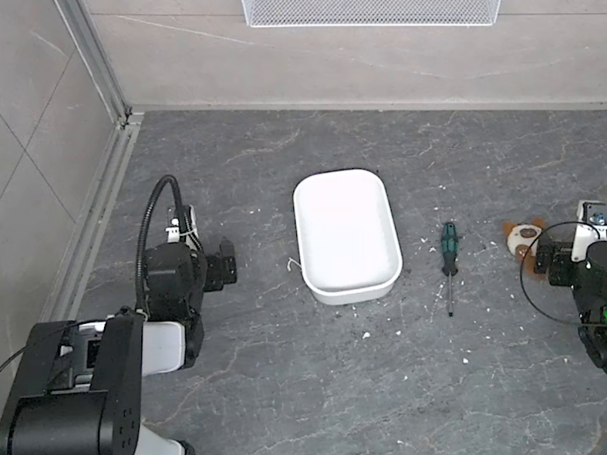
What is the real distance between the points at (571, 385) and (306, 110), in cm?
73.4
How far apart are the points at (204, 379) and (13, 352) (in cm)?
32.0
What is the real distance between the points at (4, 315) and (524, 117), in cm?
102.7
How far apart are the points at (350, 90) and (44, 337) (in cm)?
84.0
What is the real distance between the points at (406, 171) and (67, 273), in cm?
66.3
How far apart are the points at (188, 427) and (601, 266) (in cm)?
62.5
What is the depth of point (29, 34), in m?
0.950
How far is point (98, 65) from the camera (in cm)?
113.4
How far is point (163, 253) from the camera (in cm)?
74.5
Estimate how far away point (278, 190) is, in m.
1.087
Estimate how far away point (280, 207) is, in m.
1.066
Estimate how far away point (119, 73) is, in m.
1.189
